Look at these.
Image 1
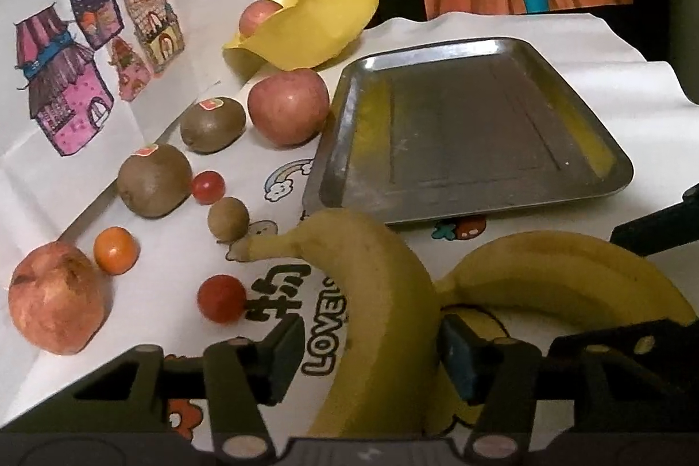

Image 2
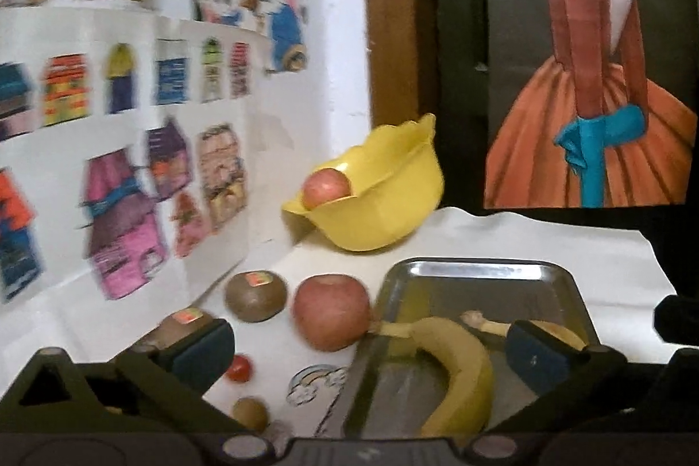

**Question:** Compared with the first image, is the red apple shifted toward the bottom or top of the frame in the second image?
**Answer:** bottom

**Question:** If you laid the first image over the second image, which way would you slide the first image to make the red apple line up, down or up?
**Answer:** down

